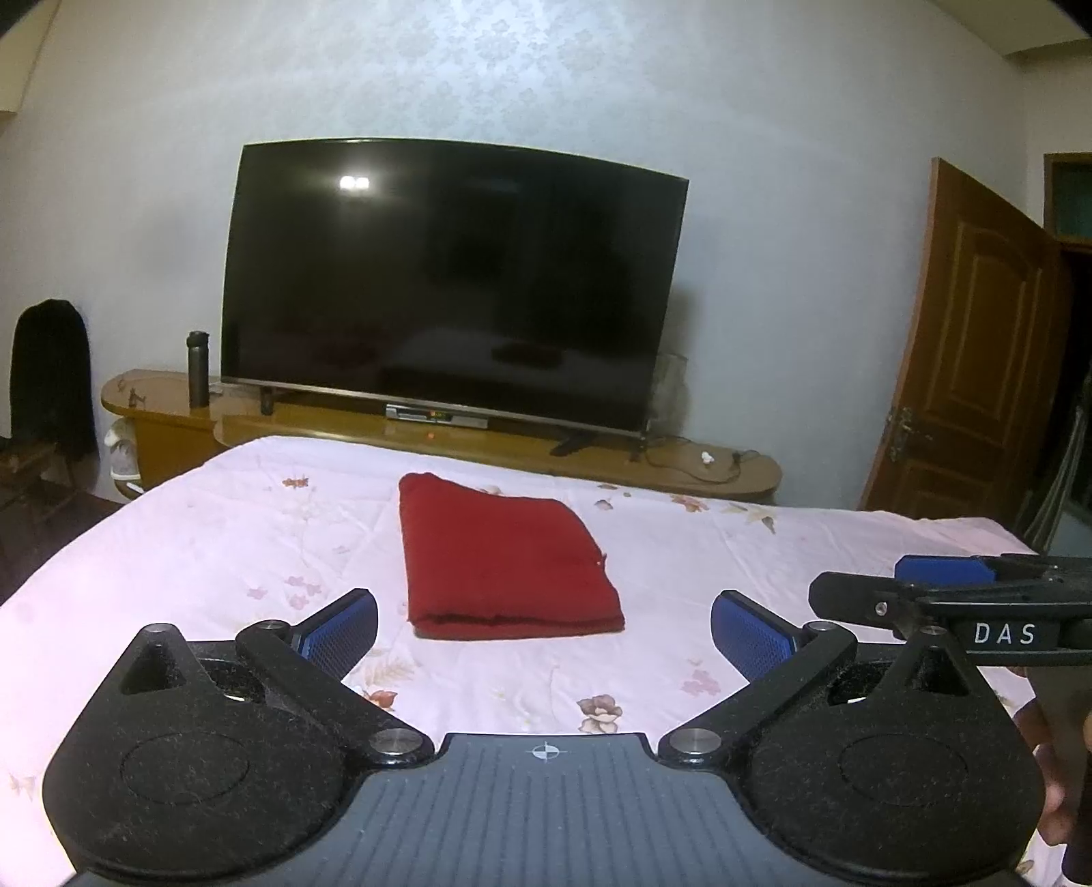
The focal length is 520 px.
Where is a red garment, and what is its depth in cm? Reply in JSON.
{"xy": [495, 568], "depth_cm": 54.9}
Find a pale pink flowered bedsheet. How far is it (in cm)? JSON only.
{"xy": [282, 525], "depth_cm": 56.8}
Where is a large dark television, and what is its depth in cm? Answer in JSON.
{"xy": [415, 272], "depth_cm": 118.0}
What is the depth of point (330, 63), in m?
1.133
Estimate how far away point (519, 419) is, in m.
1.357
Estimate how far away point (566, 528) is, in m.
0.651
